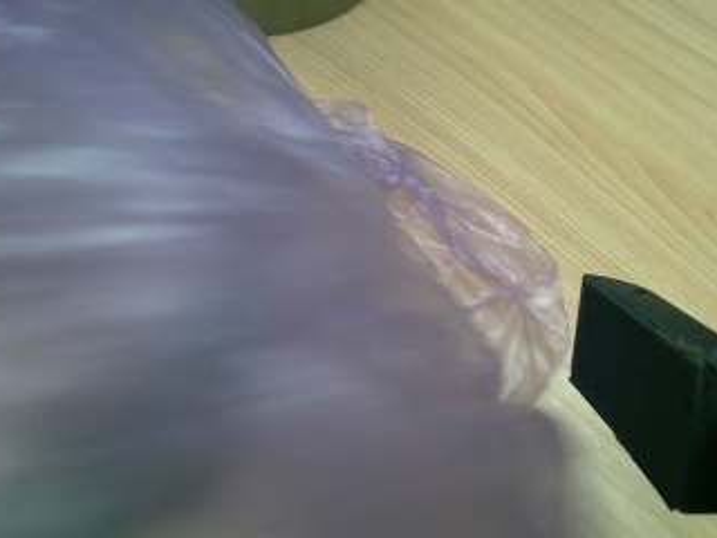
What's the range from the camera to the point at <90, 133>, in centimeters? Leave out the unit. 16.9
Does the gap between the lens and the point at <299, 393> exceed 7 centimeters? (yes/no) Yes.
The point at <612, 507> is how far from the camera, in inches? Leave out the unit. 5.2
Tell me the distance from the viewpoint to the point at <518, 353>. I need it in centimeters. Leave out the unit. 14.7
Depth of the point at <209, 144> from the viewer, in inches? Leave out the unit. 6.8
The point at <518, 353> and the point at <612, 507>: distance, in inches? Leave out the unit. 1.9
